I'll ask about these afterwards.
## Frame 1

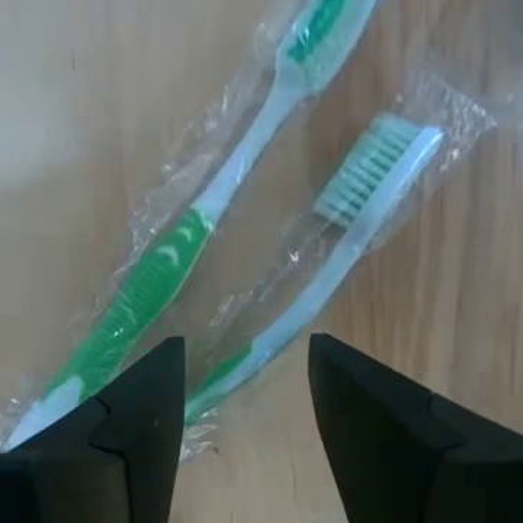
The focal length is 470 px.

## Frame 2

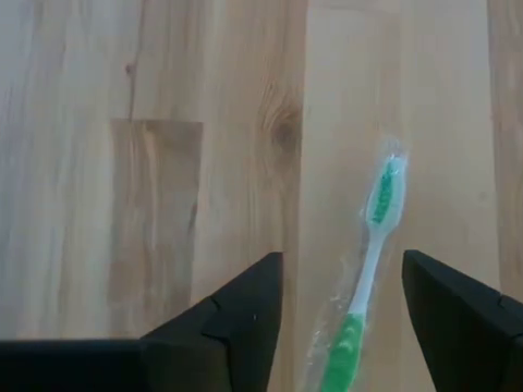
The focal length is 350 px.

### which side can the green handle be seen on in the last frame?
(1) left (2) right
(2) right

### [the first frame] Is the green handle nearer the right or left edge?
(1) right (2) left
(2) left

